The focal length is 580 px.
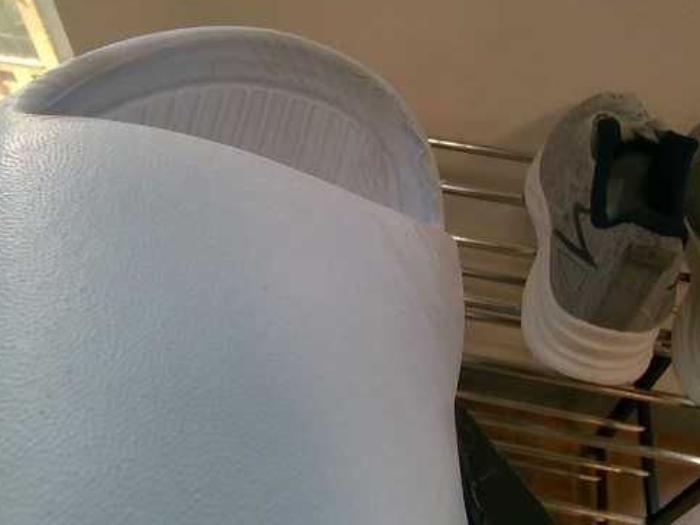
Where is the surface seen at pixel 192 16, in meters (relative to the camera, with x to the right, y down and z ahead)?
(-0.126, -0.198, 0.478)

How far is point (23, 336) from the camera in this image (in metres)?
0.066

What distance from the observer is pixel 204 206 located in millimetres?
71

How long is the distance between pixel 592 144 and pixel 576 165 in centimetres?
1.6

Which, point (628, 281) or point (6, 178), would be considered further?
point (628, 281)

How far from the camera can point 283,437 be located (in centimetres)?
6.5

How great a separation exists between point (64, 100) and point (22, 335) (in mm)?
41

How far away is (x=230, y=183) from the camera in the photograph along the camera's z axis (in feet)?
0.242

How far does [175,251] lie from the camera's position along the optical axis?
0.068 metres

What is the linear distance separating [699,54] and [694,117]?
51 millimetres

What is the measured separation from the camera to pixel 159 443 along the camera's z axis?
64mm

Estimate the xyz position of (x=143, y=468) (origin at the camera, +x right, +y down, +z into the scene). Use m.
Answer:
(-0.023, 0.023, 0.063)

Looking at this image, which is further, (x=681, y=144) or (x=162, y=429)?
(x=681, y=144)

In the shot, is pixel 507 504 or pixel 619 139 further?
pixel 619 139

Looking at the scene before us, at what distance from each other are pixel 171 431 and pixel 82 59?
6.2cm

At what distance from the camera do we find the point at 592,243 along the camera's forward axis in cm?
30.5

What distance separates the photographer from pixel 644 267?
0.288 meters
